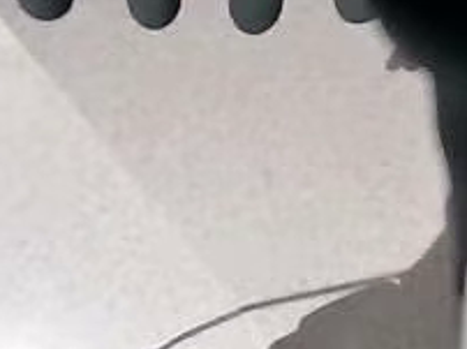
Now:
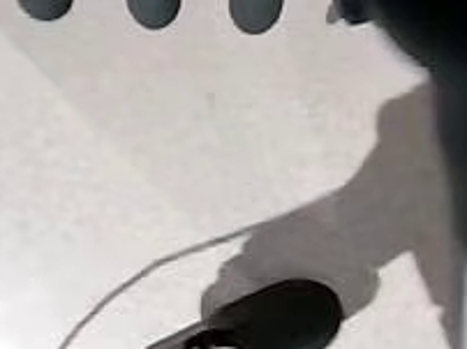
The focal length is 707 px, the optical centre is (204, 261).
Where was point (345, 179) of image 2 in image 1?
[401, 268]
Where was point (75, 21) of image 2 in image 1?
[140, 92]
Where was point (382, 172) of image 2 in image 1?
[441, 264]
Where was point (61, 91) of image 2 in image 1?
[120, 158]
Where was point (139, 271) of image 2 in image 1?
[180, 345]
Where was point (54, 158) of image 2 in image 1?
[106, 224]
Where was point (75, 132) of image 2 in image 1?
[129, 200]
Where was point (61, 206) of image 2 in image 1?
[108, 273]
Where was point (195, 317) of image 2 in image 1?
out of view
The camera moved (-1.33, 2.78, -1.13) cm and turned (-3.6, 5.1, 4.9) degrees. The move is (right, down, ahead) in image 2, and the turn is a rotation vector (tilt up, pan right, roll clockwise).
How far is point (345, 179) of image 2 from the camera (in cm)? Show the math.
In image 1: (401, 268)
Lens distortion: small
Without the rotation = (401, 268) rotated by (3.6, -5.1, -4.9) degrees = (333, 210)
Parallax in y = 210 - 179 = 31 px
Pixels from centre = 210 - 261 = -51 px
Depth = (focal length * move down - pixels from centre * move ahead) / parallax = (707 * 2.78 - (-51) * (-1.13)) / 31 = (1965.46 - 57.63) / 31 = 1907.83 / 31 = 61.5 cm
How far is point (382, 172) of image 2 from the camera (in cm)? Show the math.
In image 1: (441, 264)
Lens distortion: small
Without the rotation = (441, 264) rotated by (3.6, -5.1, -4.9) degrees = (371, 203)
Parallax in y = 203 - 172 = 31 px
Pixels from centre = 203 - 261 = -58 px
Depth = (focal length * move down - pixels from centre * move ahead) / parallax = (707 * 2.78 - (-58) * (-1.13)) / 31 = (1965.46 - 65.54) / 31 = 1899.92 / 31 = 61.3 cm
